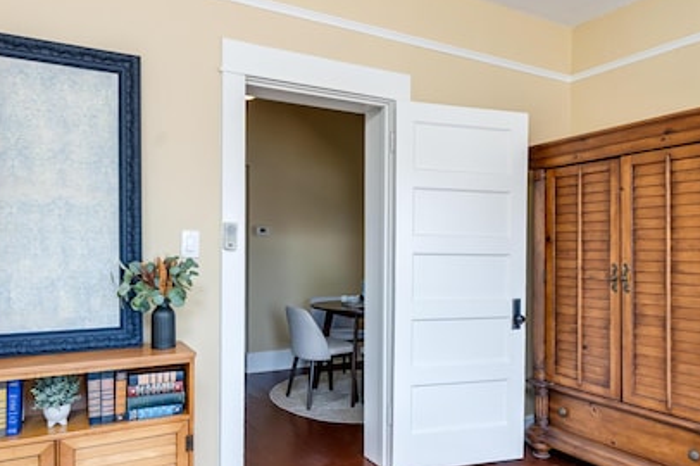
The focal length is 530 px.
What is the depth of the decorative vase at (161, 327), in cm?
220.7
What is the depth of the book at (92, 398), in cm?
202.9
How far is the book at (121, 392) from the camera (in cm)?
206.6
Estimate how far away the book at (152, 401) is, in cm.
210.7
